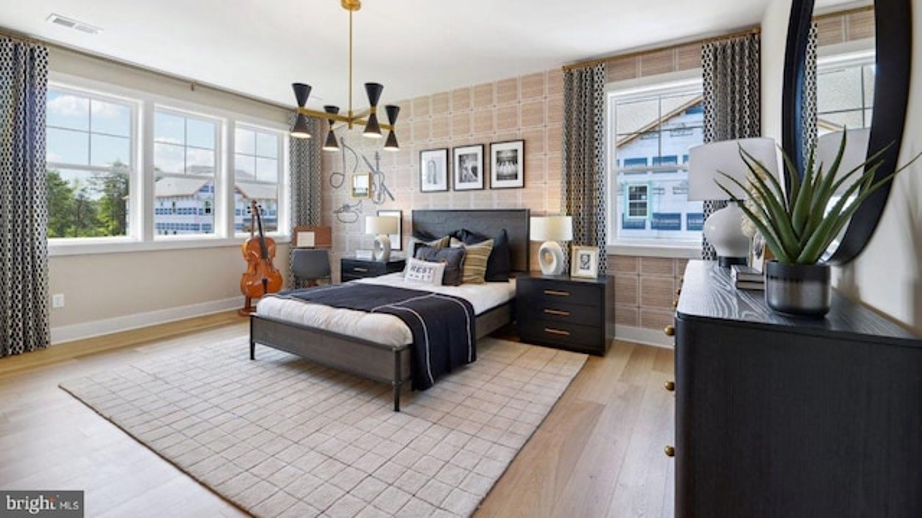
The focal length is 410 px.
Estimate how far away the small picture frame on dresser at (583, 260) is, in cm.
379.9
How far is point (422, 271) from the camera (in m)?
3.865
